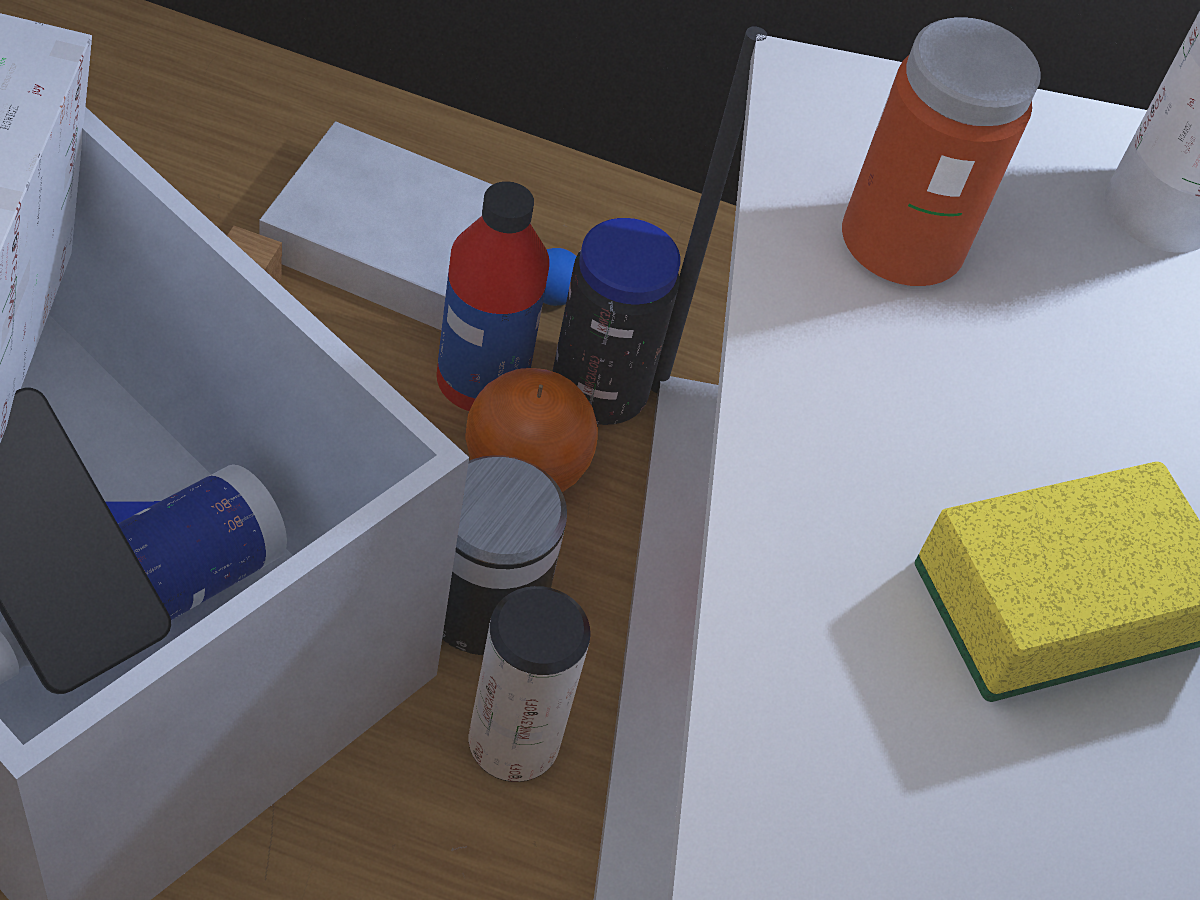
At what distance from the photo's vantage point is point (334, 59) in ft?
5.091

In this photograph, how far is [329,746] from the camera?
994mm

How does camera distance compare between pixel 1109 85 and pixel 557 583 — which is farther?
pixel 1109 85

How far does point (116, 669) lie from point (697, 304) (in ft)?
1.565

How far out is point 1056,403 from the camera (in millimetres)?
832

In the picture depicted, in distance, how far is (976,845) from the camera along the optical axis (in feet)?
2.264

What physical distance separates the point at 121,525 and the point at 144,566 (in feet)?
0.108

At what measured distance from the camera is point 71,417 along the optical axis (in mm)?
1115

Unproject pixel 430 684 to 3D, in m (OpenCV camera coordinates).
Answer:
(-0.100, 0.138, 1.045)

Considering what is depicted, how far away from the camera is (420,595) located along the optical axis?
37.25 inches

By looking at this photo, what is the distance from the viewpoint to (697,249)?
108.7cm

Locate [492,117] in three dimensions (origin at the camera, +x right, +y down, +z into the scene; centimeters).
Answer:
(-9.3, -28.9, 154.3)

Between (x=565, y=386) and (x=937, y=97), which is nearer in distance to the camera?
(x=937, y=97)

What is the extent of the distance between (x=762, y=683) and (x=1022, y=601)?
0.109 m

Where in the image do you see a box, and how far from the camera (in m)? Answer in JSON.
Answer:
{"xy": [375, 221], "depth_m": 1.206}

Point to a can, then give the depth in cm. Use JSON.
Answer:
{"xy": [527, 682], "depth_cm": 91.9}

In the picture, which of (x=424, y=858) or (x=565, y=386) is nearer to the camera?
(x=424, y=858)

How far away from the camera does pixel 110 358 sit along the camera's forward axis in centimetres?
112.3

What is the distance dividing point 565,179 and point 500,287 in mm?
258
